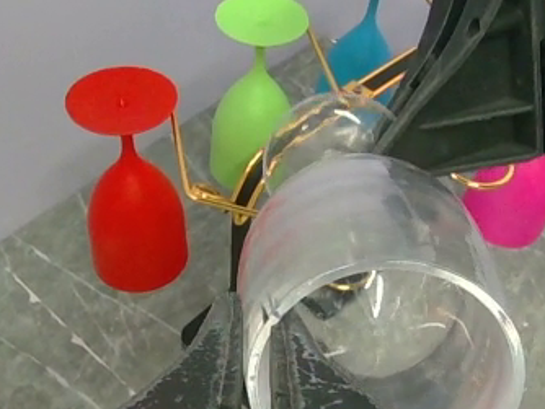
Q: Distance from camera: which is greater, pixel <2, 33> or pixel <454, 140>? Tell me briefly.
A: Pixel <2, 33>.
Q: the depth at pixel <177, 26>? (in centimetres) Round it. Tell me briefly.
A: Maybe 76 cm.
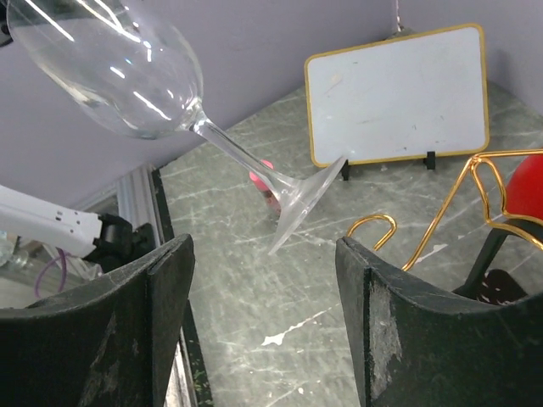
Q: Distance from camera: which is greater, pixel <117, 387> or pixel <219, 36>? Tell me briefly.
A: Pixel <219, 36>.
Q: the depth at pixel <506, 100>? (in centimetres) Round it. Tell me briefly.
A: Maybe 61 cm.
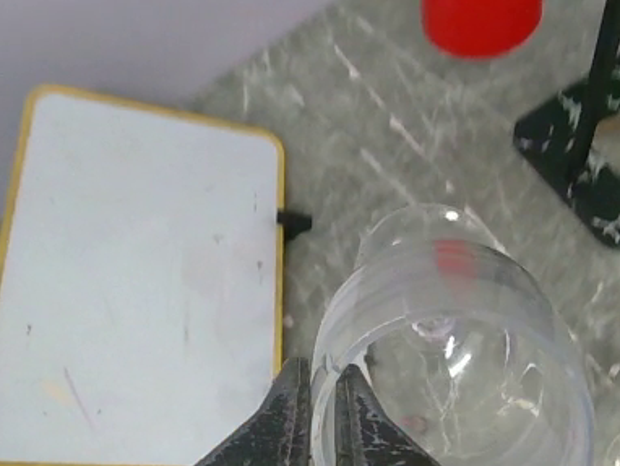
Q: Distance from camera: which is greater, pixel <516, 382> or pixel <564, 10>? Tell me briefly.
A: Pixel <564, 10>.
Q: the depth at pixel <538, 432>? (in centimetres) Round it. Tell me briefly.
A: Maybe 16 cm.
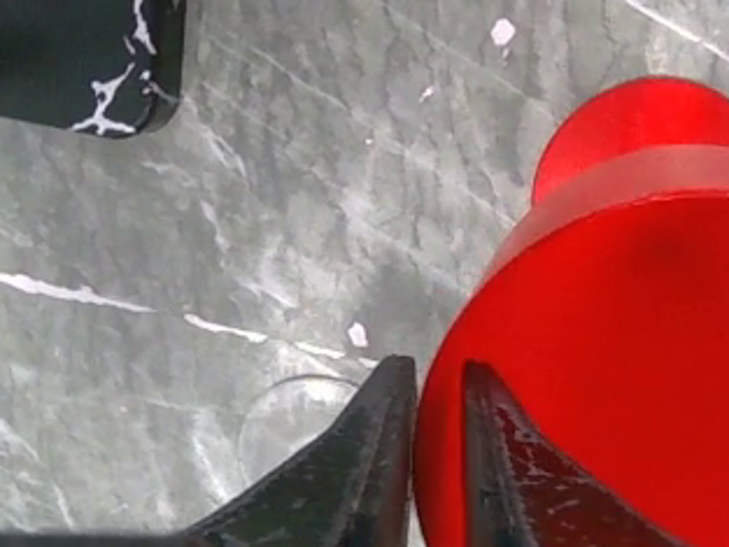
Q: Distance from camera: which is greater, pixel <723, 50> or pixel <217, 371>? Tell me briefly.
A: Pixel <217, 371>.
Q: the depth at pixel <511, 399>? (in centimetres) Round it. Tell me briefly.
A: Maybe 12 cm.
